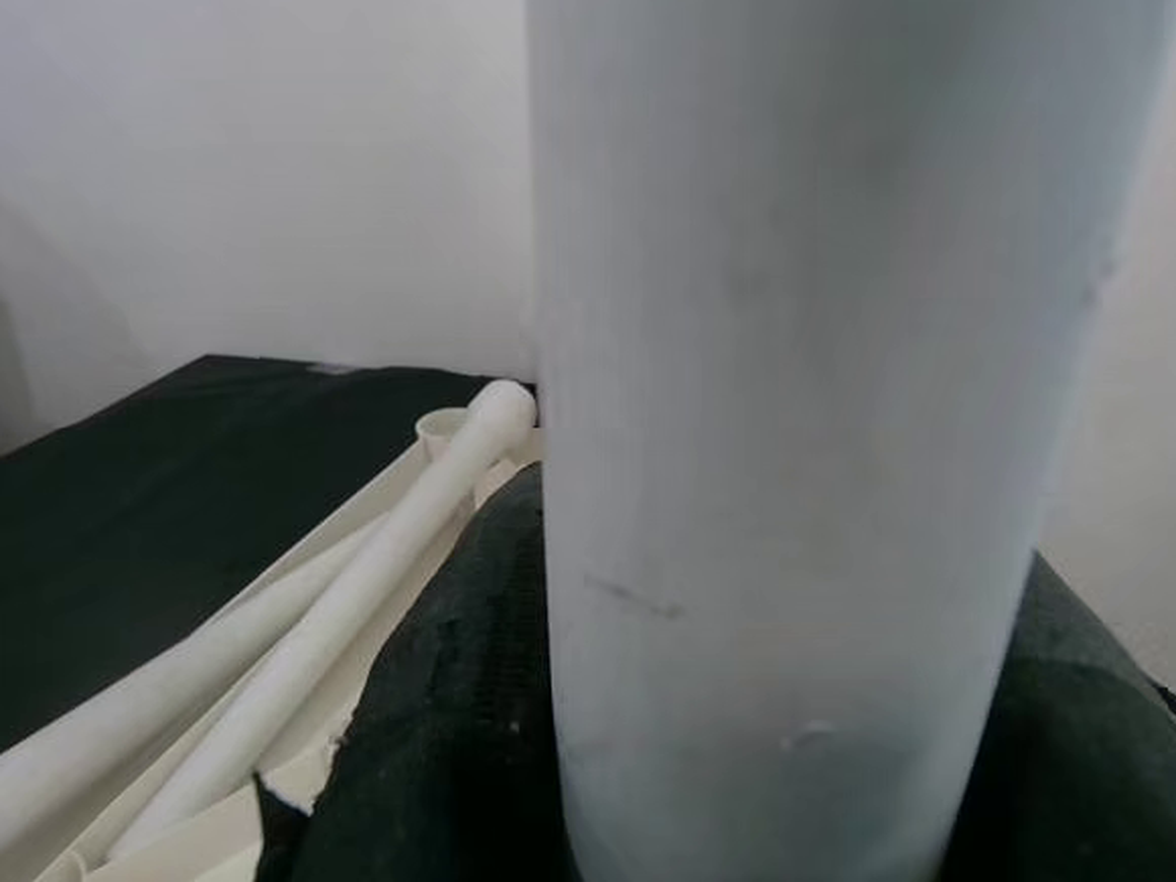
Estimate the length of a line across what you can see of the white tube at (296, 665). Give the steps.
True span ≈ 35.9 cm
Edge pixels: (164, 827), (522, 389)
Apparent span = √((522 − 164)² + (827 − 389)²) = 566 px
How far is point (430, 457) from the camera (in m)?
0.61
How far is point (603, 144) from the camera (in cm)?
5.2
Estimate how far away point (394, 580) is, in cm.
49.2
